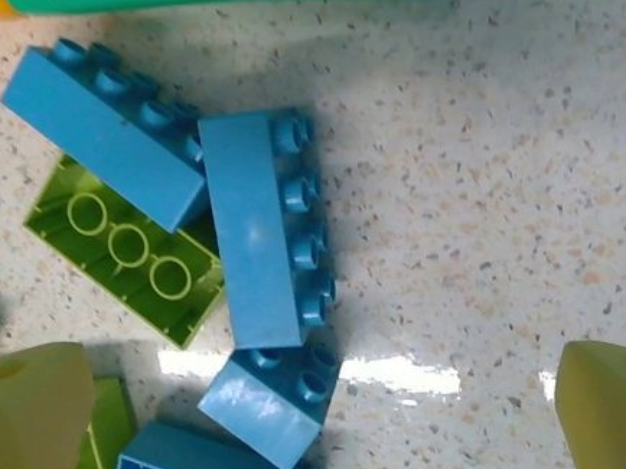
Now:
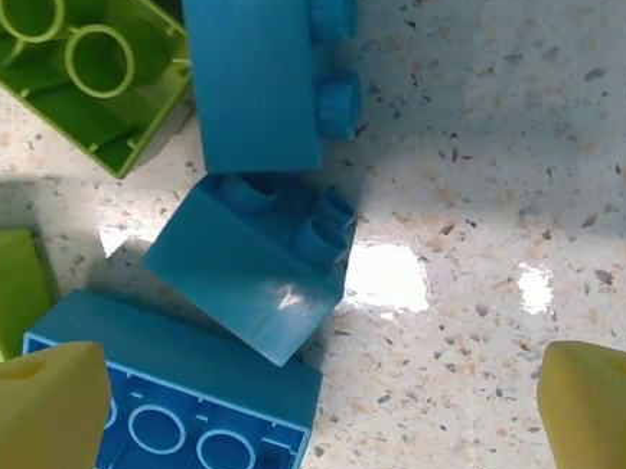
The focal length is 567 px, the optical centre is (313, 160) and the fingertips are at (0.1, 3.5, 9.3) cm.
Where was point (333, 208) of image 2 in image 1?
[321, 362]
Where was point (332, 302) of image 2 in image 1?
[318, 429]
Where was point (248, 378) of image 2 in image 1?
out of view
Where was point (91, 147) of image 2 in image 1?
[164, 330]
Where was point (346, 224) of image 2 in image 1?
[330, 372]
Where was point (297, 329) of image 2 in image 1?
[296, 448]
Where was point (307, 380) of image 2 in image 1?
out of view
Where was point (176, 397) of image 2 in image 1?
out of view
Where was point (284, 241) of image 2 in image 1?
[287, 388]
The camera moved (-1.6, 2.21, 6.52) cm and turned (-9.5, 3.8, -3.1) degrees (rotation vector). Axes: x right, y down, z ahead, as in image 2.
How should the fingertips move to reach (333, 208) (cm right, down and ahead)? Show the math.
Match in image 1: (321, 362)
Lens distortion: small
Corrected for the turn = (321, 362) rotated by (9.5, -3.8, 3.1) degrees = (276, 261)
Parallax in x = 276 - 333 = -57 px
Pixels from centre = 276 - 313 = -37 px
Depth = (focal length · move right - pixels from centre · move ahead) / parallax = (567 · (-1.6) - (-37) · 6.52) / (-57) = (-907.2 - (-241.24)) / (-57) = -665.96 / (-57) = 11.7 cm
Right of the camera = (x - centre x) · depth / focal length = (333 - 313) · 11.7 / 567 = 0.4 cm
Down from the camera = (y - centre y) · depth / focal length = (208 - 160) · 11.7 / 567 = 1.0 cm
Offset = (right, down, depth) - fingertips = (0.4, 1.0, 11.7) - (0.1, 3.5, 9.3) = (0.3, -2.5, 2.4) cm
Between the fingers? no
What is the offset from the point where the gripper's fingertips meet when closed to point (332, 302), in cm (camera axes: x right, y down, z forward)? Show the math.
Match in image 1: (318, 429)
Lens distortion: small
Corrected for the turn = (318, 429) rotated by (9.5, -3.8, 3.1) degrees = (270, 321)
Parallax in x = 270 - 332 = -62 px
Pixels from centre = 270 - 313 = -43 px
Depth = (focal length · move right - pixels from centre · move ahead) / parallax = (567 · (-1.6) - (-43) · 6.52) / (-62) = (-907.2 - (-280.36)) / (-62) = -626.84 / (-62) = 10.1 cm
Right of the camera = (x - centre x) · depth / focal length = (332 - 313) · 10.1 / 567 = 0.3 cm
Down from the camera = (y - centre y) · depth / focal length = (302 - 160) · 10.1 / 567 = 2.5 cm
Offset = (right, down, depth) - fingertips = (0.3, 2.5, 10.1) - (0.1, 3.5, 9.3) = (0.2, -1.0, 0.8) cm
Between the fingers? maybe
